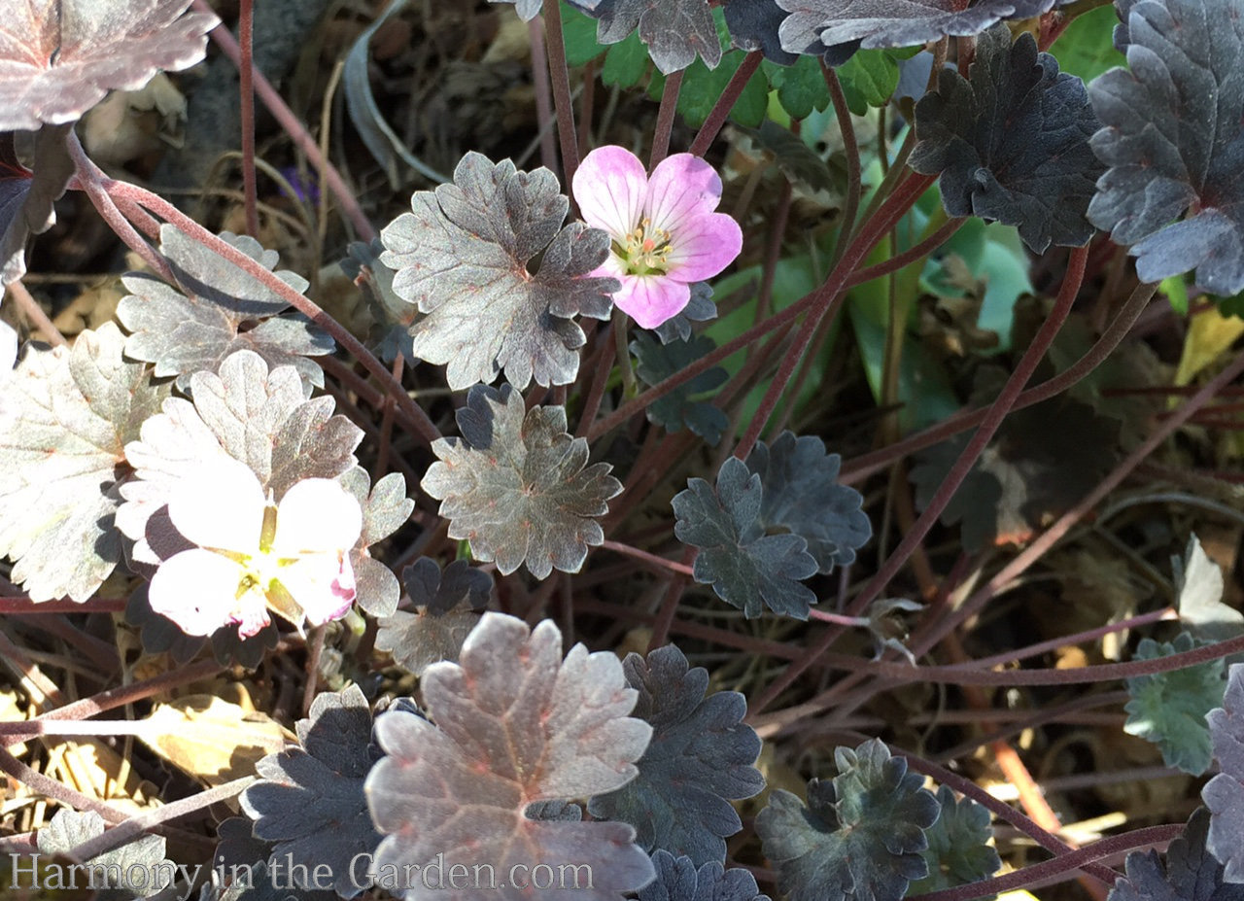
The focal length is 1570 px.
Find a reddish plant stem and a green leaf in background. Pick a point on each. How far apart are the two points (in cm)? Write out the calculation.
Reddish plant stem: pixel (284, 294), depth ≈ 25.4 cm
Green leaf in background: pixel (1176, 705), depth ≈ 29.1 cm
Offset in the image plane ≈ 17.3 cm
Depth offset = 29.1 - 25.4 = 3.7 cm
Total distance = √(offset in the image plane² + depth offset²) = √(17.3² + 3.7²) = 17.7 cm
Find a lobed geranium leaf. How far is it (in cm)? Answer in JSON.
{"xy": [236, 433], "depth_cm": 24.0}
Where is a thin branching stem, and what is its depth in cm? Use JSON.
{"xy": [724, 102], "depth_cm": 24.9}
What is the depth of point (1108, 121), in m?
0.22
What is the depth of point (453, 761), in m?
0.21
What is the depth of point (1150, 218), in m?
0.22
